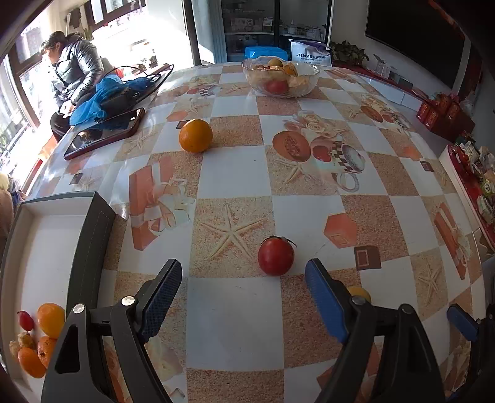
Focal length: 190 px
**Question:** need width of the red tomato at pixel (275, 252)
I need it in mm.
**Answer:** roughly 22 millimetres

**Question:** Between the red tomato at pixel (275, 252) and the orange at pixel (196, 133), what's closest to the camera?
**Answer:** the red tomato

